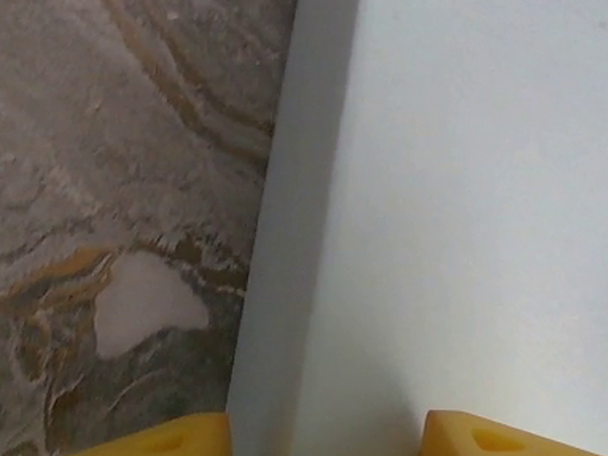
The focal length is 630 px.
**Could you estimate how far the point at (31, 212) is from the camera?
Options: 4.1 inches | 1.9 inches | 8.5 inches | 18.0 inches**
4.1 inches

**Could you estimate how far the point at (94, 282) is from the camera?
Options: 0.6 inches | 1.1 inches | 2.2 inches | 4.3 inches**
4.3 inches

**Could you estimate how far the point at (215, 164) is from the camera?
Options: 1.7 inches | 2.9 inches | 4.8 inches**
4.8 inches

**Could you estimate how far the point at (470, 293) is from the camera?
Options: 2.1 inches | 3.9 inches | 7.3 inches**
3.9 inches

